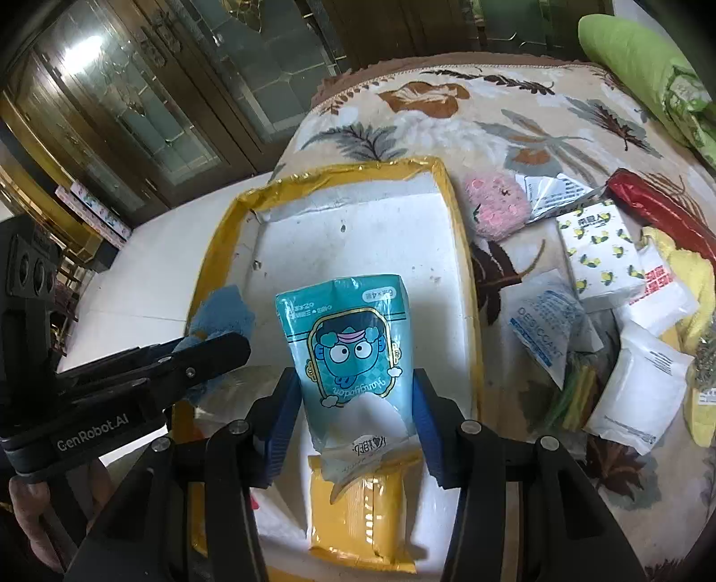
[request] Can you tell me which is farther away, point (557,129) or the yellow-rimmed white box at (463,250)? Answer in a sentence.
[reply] Point (557,129) is further away.
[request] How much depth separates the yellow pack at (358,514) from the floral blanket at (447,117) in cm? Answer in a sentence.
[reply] My estimate is 14.6cm.
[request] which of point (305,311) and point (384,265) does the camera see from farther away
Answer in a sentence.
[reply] Point (384,265) is farther.
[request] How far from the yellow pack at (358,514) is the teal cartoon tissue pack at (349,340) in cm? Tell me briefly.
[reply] Straight line: 9.2cm.
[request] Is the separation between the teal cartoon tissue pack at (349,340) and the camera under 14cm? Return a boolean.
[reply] True
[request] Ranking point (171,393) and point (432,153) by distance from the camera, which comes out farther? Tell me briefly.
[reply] Point (432,153), by depth.
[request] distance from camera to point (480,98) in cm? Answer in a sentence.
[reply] Point (480,98) sits about 26.5cm away.
